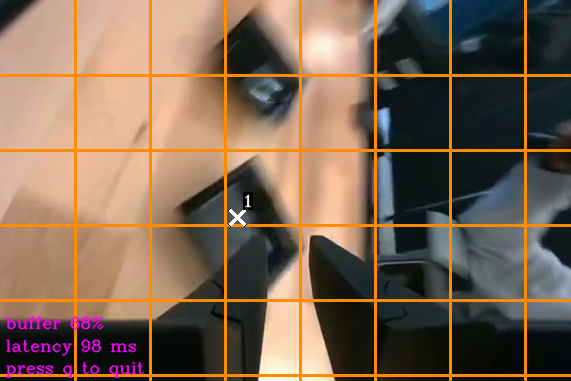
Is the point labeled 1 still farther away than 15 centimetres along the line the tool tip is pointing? Nope
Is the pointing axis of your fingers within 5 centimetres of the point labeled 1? Yep
